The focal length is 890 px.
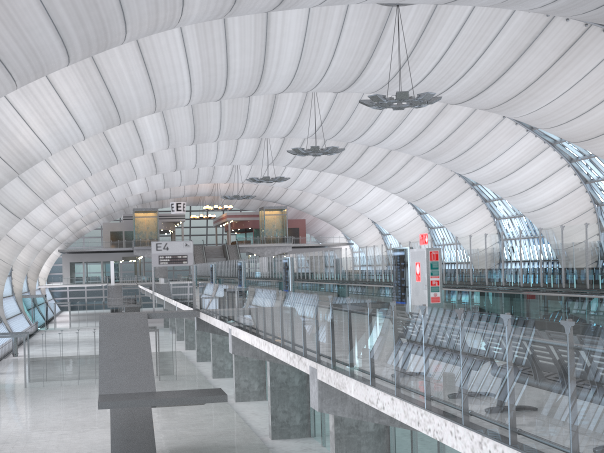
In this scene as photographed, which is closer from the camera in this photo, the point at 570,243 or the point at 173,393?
the point at 570,243

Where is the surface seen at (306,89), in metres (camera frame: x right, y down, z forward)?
(0.26, -8.04, 52.51)

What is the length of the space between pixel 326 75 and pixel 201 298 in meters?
22.2

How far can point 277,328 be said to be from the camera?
55.3 ft

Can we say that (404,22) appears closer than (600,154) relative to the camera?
Yes

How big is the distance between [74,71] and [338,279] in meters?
16.6

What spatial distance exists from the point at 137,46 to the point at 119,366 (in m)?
20.2

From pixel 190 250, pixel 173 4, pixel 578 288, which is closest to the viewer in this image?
pixel 578 288

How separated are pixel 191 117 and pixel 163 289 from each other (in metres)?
15.4

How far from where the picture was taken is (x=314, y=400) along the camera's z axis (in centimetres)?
1392

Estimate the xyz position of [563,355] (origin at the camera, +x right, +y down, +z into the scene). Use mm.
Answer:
(1830, 904, 6204)

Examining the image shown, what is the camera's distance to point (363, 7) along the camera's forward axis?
44.2 meters

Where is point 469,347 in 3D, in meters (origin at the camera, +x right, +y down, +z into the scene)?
(1.48, 1.07, 7.82)

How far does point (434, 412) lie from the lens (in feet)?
28.5

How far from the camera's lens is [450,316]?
8249 mm

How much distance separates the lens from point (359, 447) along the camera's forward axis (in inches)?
947

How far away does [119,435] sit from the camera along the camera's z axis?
95.1 feet

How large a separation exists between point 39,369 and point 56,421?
504 inches

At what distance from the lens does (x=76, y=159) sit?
62.9m

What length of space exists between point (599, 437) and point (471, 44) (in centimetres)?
4370

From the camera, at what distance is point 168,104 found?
49.4m

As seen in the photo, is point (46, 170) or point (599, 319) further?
point (46, 170)

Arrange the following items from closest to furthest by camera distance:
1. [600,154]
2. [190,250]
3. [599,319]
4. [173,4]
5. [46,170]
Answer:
[599,319] < [173,4] < [190,250] < [600,154] < [46,170]
